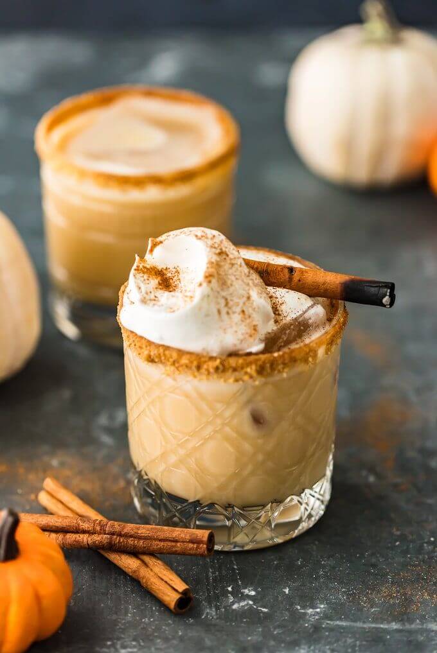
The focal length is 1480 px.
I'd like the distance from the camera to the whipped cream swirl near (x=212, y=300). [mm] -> about 496 mm
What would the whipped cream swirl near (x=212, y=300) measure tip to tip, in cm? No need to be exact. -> about 7 cm
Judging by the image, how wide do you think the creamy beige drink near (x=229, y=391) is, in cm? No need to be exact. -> about 7 cm
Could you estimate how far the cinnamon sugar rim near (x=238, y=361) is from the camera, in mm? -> about 493 mm
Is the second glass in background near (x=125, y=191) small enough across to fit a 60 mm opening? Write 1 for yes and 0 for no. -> 0
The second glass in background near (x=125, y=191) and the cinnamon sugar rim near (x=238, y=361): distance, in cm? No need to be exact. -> about 16 cm
